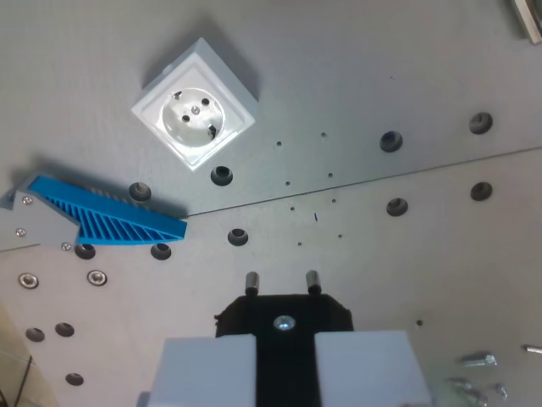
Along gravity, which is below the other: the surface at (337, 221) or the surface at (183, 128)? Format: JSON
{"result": "surface at (337, 221)"}
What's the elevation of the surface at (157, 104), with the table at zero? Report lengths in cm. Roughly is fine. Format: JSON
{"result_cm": 5}
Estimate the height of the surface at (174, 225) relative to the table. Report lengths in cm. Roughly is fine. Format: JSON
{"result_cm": 2}
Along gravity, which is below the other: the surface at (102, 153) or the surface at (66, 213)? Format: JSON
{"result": "surface at (102, 153)"}
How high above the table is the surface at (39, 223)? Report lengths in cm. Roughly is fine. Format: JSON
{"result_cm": 4}
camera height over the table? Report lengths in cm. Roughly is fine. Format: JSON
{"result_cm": 39}
